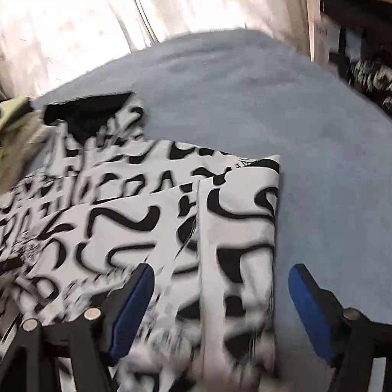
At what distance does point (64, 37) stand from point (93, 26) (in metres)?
0.184

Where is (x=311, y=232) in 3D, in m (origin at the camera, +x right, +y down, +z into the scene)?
(0.115, 0.036, 0.212)

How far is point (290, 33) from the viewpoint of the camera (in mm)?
843

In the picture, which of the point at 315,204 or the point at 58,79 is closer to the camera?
the point at 315,204

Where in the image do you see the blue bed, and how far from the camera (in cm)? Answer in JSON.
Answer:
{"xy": [354, 156], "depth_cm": 26.4}

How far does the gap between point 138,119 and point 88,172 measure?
0.138 metres

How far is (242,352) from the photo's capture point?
14.9cm

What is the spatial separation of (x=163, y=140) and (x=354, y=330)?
0.372 m

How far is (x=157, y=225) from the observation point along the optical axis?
0.265 m

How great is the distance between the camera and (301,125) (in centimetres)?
33.1

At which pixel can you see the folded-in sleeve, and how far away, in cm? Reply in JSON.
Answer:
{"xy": [240, 232], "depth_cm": 22.3}

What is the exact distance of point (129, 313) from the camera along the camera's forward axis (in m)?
0.079

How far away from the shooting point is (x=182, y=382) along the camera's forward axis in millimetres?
145

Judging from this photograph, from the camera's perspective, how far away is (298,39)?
2.837ft

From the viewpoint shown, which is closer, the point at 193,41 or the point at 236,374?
the point at 236,374

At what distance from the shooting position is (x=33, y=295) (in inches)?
9.63

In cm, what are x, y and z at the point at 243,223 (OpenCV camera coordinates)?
(4.7, 2.7, 22.8)

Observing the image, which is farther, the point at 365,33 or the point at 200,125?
the point at 365,33

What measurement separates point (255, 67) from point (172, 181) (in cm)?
39.9
